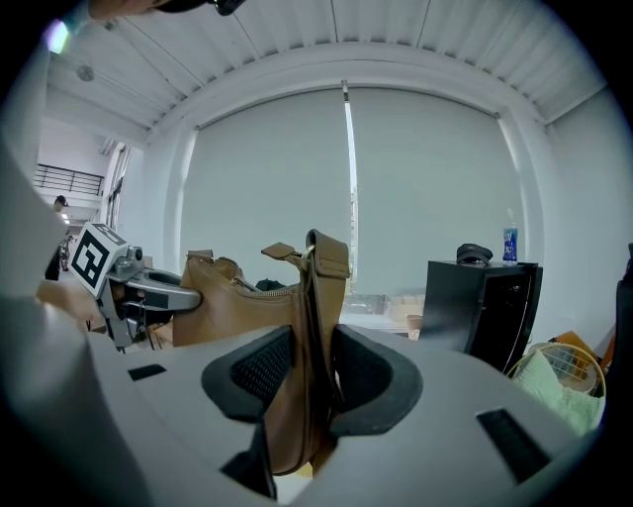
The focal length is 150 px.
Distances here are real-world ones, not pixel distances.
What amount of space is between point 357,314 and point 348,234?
33.17 inches

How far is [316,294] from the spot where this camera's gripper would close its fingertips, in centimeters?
2.8

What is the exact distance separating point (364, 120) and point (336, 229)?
0.924m

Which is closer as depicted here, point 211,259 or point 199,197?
point 211,259

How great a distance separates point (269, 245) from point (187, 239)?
3.204 feet

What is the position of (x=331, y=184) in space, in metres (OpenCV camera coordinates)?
(0.113, -0.456, 1.006)

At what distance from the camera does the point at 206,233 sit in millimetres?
1201

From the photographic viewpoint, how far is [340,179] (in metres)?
0.994

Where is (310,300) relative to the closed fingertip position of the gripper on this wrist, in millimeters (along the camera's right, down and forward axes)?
(3, -19, -11)

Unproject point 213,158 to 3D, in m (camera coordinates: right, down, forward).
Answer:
(-1.029, -0.902, 1.185)

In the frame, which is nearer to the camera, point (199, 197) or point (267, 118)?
point (267, 118)

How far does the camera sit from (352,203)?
38.66 inches

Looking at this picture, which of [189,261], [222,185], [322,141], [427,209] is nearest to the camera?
[189,261]

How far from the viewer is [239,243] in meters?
1.142

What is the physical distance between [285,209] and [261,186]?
0.292 metres

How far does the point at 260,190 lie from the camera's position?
3.611ft

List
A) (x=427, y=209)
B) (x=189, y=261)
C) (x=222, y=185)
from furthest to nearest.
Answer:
1. (x=222, y=185)
2. (x=427, y=209)
3. (x=189, y=261)

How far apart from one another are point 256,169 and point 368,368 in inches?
53.82

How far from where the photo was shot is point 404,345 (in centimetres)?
6.6

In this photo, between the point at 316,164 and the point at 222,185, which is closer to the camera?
the point at 316,164

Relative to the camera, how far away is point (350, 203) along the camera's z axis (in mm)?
986

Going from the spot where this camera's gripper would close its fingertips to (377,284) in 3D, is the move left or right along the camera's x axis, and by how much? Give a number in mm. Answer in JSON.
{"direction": "right", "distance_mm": 426}

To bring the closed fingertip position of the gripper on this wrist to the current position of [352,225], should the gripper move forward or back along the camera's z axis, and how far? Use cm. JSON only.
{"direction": "forward", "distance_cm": 88.1}

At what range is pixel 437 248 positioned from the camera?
2.863ft

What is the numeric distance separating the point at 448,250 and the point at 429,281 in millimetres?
438

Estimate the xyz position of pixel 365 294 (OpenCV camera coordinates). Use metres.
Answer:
(0.342, 0.315, 0.976)

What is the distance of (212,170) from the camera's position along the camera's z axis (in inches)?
46.68
